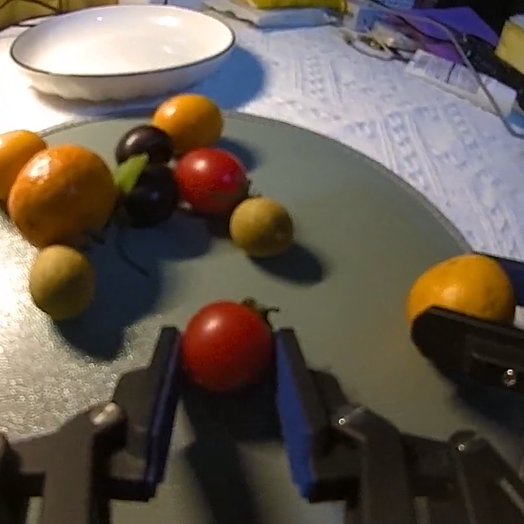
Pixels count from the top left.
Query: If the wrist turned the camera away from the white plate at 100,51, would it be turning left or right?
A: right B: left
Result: A
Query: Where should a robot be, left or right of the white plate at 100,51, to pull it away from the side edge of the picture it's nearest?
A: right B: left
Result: A
